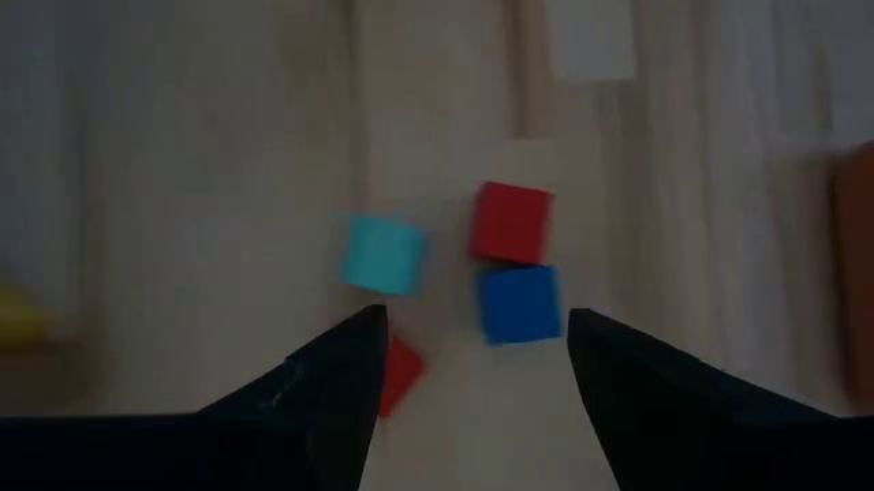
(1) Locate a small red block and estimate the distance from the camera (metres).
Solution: 398,371, 0.189 m
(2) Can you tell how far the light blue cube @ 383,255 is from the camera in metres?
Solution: 0.191 m, roughly.
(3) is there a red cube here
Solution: yes
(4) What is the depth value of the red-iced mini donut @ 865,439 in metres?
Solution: I don't see a red-iced mini donut.
